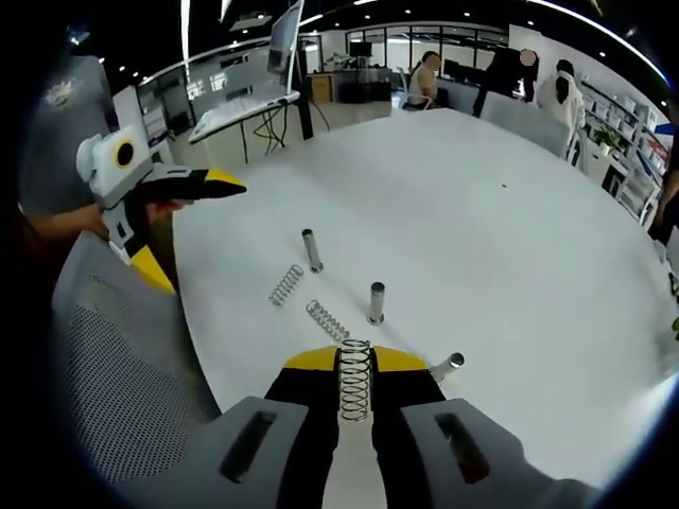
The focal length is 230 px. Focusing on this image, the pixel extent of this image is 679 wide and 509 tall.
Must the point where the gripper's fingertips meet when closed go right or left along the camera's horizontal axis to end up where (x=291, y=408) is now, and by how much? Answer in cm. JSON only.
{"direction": "left", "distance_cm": 2.2}

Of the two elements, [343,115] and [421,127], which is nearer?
[421,127]

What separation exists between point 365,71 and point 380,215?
5.117 m

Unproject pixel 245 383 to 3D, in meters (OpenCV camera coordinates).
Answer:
(-0.103, 0.133, 0.178)

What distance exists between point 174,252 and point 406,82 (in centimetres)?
326.2

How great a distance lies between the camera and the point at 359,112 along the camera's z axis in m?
3.500

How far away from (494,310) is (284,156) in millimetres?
546

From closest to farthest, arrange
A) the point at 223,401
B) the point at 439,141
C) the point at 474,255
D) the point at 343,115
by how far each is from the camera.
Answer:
the point at 223,401 → the point at 474,255 → the point at 439,141 → the point at 343,115

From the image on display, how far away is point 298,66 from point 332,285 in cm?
64.6

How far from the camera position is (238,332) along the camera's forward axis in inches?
8.53

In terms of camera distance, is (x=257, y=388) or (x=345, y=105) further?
(x=345, y=105)

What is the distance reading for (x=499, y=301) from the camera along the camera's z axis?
21.8 centimetres

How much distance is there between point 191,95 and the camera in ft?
10.277

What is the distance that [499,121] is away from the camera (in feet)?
2.474

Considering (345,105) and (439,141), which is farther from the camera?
(345,105)

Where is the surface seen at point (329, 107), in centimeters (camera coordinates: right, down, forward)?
(-39.9, -293.0, 395.4)

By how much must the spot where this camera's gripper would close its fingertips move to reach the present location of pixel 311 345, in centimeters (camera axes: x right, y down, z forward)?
(-4.1, 3.2, 8.1)

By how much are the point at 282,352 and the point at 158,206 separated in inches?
9.11

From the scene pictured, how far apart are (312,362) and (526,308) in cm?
26.2

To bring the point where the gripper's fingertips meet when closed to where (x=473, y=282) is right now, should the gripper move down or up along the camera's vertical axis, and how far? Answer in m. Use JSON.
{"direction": "up", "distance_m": 0.022}

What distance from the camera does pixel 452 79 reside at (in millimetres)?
3248

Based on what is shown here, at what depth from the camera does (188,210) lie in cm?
40.1

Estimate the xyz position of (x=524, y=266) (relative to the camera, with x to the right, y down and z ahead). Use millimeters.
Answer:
(248, 24, 246)

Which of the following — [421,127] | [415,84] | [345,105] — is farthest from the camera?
[345,105]

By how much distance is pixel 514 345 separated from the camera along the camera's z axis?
0.588ft

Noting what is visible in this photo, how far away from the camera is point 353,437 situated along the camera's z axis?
143mm

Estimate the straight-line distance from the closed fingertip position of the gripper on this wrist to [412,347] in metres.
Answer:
0.098
